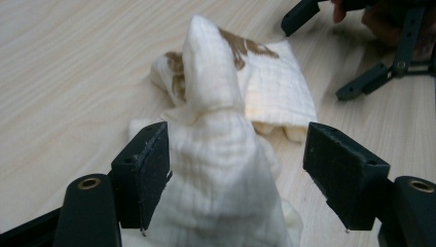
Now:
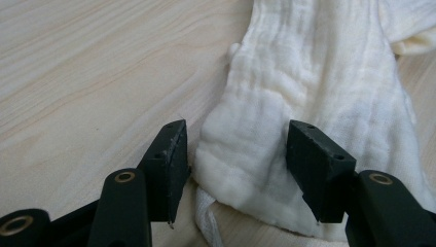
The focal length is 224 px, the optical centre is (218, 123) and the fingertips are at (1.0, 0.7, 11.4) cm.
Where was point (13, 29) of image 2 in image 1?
out of view
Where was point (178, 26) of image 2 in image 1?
[81, 104]
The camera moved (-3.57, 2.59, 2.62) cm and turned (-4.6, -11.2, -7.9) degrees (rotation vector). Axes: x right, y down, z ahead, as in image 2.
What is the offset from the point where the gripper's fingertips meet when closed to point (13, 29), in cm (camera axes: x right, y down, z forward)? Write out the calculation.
Match in image 1: out of view, so can't triangulate
Estimated depth ≈ 14.0 cm
Right of the camera = (x − centre x) × depth ÷ focal length = (13 − 218) × 14.0 ÷ 224 = -12.8 cm
Down from the camera = (y − centre y) × depth ÷ focal length = (29 − 123) × 14.0 ÷ 224 = -5.9 cm
From the fingertips = (right, down, depth) − fingertips = (-12.8, -5.9, 14.0) − (1.0, 0.7, 11.4) = (-13.8, -6.6, 2.6) cm
Between the fingers? no
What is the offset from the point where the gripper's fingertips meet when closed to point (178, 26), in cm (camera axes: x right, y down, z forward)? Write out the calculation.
Match in image 1: (81, 104)
Lens distortion: small
Without the rotation = (81, 104) rotated by (4.6, 11.2, 7.9) degrees = (139, 74)
Shift in y = 74 − 26 = 48 px
Pixels from centre = 74 − 123 = -49 px
Depth = (focal length × move down − pixels from centre × move ahead) ÷ shift = (224 × 2.59 − (-49) × 2.62) ÷ 48 = (580.16 − (-128.38)) ÷ 48 = 708.54 ÷ 48 = 14.8 cm
Right of the camera = (x − centre x) × depth ÷ focal length = (178 − 218) × 14.8 ÷ 224 = -2.6 cm
Down from the camera = (y − centre y) × depth ÷ focal length = (26 − 123) × 14.8 ÷ 224 = -6.4 cm
From the fingertips = (right, down, depth) − fingertips = (-2.6, -6.4, 14.8) − (1.0, 0.7, 11.4) = (-3.6, -7.1, 3.4) cm
Between the fingers? no
